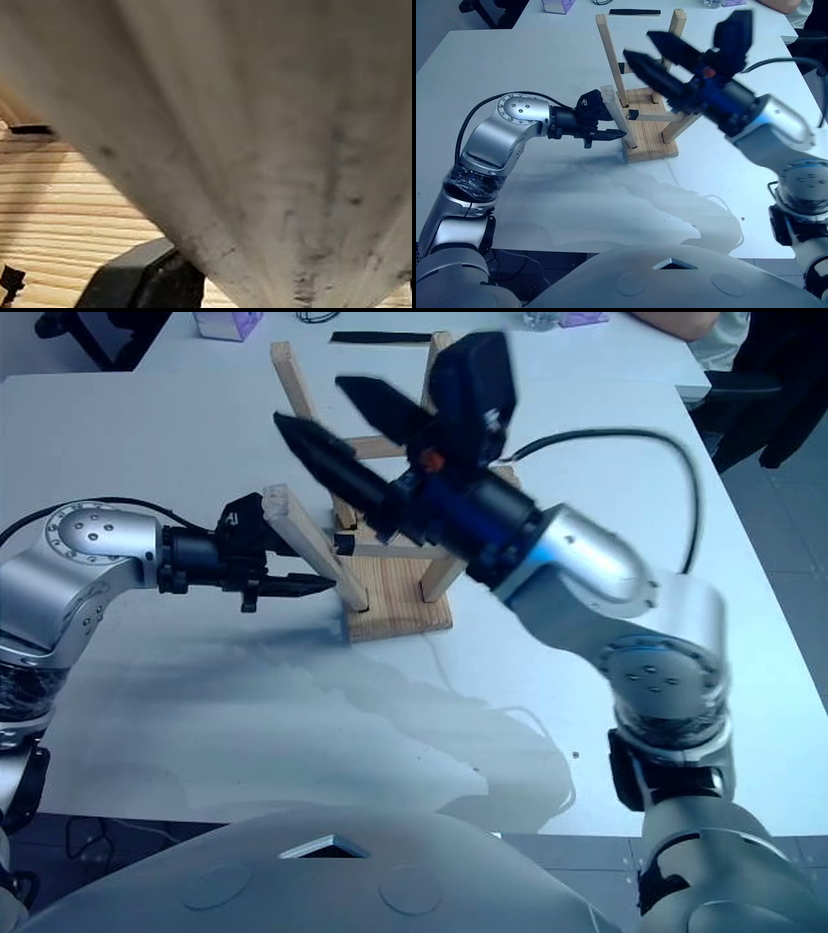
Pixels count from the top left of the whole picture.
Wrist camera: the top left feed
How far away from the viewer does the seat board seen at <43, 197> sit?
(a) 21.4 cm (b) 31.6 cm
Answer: a
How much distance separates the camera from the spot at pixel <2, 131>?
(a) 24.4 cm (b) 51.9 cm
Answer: a
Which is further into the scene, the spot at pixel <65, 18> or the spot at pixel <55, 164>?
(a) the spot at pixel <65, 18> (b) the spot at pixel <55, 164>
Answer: b
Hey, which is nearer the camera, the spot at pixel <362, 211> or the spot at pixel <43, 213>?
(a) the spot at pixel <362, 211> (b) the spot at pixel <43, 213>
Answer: a
